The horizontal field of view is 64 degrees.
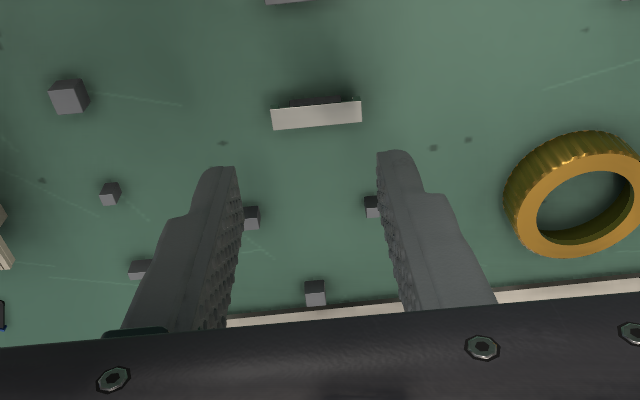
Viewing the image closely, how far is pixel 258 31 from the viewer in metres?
0.18

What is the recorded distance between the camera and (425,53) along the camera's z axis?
0.624 ft

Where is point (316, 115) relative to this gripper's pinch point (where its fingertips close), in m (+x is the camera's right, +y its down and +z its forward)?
(0.002, -0.027, 0.029)

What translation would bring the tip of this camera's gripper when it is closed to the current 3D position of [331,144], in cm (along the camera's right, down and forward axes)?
(0.8, -1.8, 4.9)

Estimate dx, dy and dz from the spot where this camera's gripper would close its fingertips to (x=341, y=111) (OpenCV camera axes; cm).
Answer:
(1.2, -2.9, 2.9)

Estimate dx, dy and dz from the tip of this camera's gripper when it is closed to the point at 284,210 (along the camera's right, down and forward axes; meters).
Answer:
(-0.012, 0.009, 0.069)

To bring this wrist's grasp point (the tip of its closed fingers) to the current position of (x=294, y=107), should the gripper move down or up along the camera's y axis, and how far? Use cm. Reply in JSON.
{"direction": "up", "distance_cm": 3.0}

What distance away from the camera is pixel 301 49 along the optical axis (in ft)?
0.61

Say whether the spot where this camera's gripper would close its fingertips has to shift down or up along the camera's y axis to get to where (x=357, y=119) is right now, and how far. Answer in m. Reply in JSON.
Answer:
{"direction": "up", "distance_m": 0.026}

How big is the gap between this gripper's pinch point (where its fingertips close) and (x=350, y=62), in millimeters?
56

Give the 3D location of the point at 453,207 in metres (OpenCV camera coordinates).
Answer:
(0.061, 0.003, 0.235)

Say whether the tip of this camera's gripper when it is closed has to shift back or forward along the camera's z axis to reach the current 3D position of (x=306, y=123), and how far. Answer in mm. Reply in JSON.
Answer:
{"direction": "forward", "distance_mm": 31}

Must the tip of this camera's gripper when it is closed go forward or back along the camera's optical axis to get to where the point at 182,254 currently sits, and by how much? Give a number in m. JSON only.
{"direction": "back", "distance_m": 0.046}

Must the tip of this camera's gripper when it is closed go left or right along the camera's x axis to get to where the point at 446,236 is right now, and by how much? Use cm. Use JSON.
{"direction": "right", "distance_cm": 3.2}

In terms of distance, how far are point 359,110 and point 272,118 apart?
0.03m

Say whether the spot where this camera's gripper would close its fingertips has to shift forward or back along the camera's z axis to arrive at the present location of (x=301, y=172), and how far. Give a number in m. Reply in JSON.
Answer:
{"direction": "forward", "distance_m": 0.057}

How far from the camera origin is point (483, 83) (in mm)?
198

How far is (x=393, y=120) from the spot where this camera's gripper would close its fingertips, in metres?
0.06
